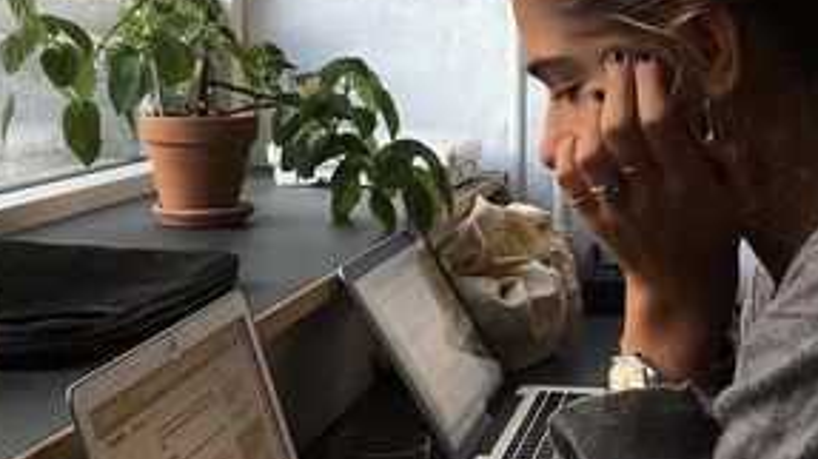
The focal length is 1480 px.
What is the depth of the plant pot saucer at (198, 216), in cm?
173.9
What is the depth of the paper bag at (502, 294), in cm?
188.4
